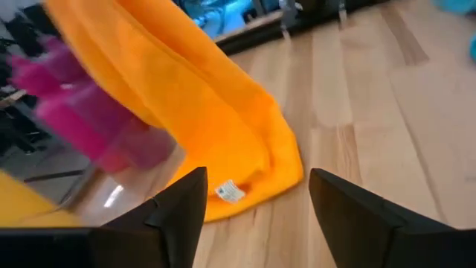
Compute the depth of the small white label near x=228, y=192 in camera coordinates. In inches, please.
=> 9.0in, roughly.
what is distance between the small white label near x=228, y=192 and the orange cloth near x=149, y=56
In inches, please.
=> Best guess: 5.7in.
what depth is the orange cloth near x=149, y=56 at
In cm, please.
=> The orange cloth near x=149, y=56 sits about 21.4cm away.
